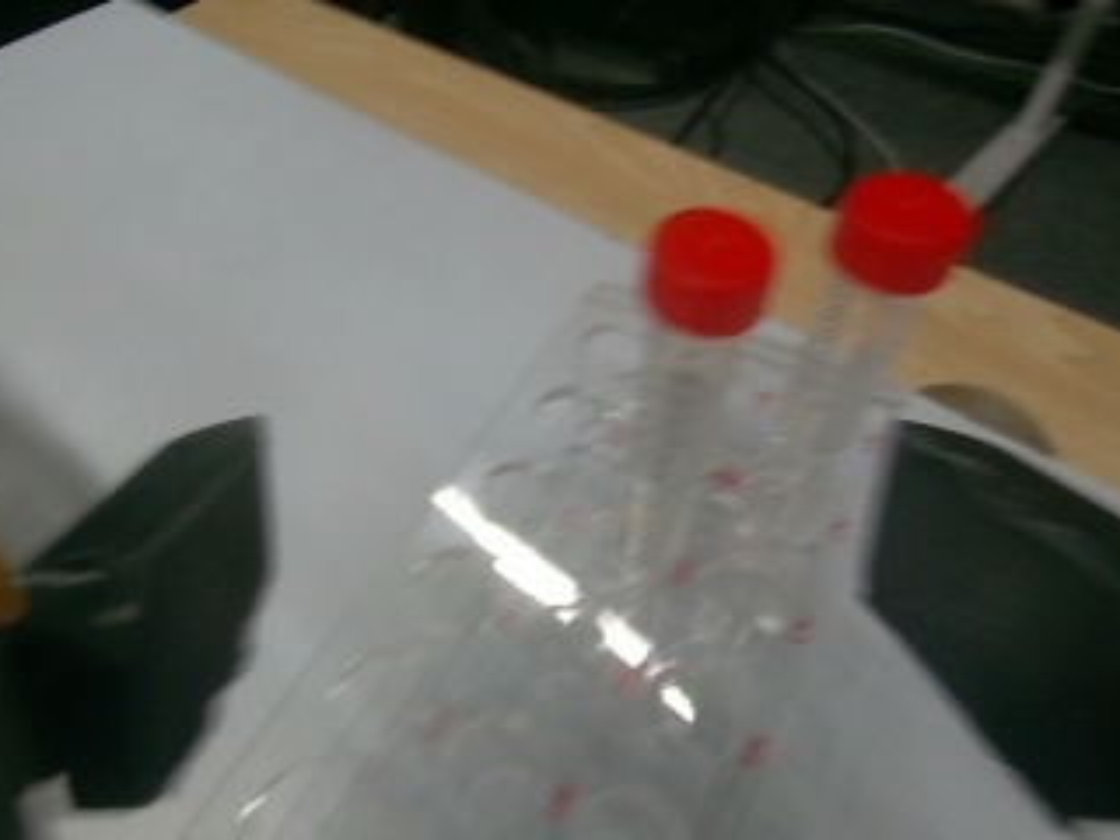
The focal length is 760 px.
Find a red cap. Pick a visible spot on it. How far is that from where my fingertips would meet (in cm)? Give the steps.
Where the fingertips would meet: at (552, 478), depth ≈ 11.2 cm
Red cap: at (712, 260), depth ≈ 11.7 cm
Forward = object depth - fingertip depth = 11.7 - 11.2 = 0.5 cm
Right of the fingertips ≈ 2.5 cm
Down from the fingertips ≈ -3.3 cm
Distance = √(forward² + right² + down²) = √(0.5² + 2.5² + (-3.3)²) = 4.2 cm
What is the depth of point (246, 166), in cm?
36.7
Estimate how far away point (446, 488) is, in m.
0.247
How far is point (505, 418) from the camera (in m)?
0.262
